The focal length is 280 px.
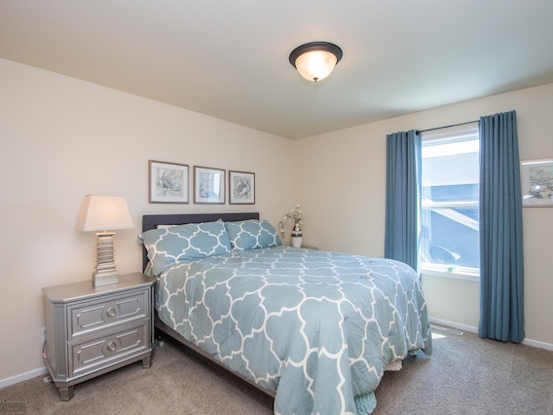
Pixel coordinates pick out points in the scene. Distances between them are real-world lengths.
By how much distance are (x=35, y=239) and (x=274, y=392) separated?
2.13 m

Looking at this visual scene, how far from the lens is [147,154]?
2.92 meters

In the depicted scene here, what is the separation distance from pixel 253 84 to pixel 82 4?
4.31ft

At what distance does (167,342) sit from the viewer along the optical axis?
277 centimetres

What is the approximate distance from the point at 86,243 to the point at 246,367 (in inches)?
70.6

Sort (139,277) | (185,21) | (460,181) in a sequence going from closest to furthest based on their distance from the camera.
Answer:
(185,21) → (139,277) → (460,181)

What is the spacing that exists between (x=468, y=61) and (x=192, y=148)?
274 cm

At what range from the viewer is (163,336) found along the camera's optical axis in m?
2.82

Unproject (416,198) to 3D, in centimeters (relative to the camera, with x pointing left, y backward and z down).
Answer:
(-161, -324, -11)

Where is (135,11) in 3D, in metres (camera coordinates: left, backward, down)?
(0.81, -1.65, -1.13)

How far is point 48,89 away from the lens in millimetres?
2338

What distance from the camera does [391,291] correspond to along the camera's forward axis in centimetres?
196

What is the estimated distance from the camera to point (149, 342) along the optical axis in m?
2.33

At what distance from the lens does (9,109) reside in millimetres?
2173

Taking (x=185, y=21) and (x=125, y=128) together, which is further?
(x=125, y=128)

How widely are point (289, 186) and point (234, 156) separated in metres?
1.16

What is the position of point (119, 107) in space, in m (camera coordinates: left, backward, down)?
(1.49, -2.73, -0.95)

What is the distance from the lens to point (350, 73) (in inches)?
93.4

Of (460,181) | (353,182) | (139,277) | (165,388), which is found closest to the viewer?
(165,388)

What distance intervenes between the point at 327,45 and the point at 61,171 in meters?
2.32

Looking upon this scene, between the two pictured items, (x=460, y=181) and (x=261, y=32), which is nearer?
(x=261, y=32)

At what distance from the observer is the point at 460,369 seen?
7.26ft

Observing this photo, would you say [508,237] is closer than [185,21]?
No
